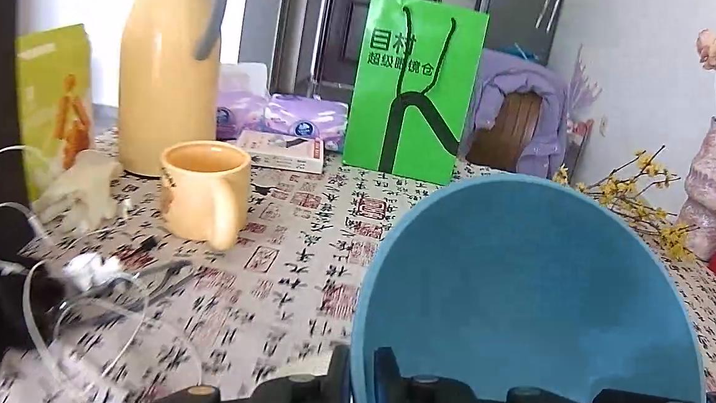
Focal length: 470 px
If you set the yellow mug next to the green bag near (x=420, y=51) on a table, which would be smaller?
yellow mug
With the round blue plastic-looking bowl near (x=506, y=282) as the goal, is the required motion of the yellow mug to the left or to the right in the image?
right
I'm trying to figure out the layout here. Is the yellow mug on the left or the right of the green bag near (x=420, y=51) in the photo?
left
On the screen, which way vertically is the green bag near (x=420, y=51) from the round blue plastic-looking bowl near (x=506, y=282)? Up or down?
up
